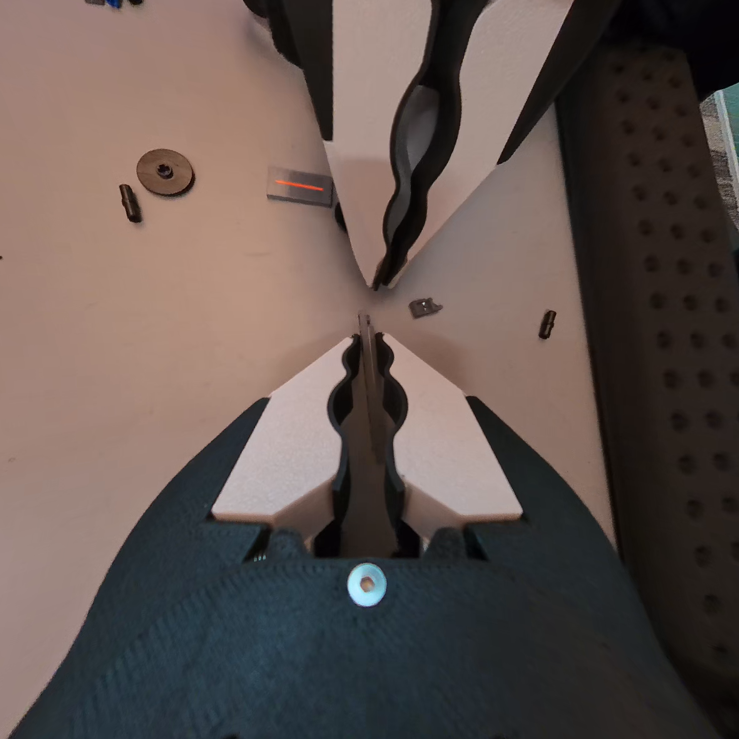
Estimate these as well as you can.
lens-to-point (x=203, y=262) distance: 146 mm.
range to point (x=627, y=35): 197 mm.
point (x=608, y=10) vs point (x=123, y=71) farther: Point (x=123, y=71).
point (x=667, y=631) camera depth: 149 mm.
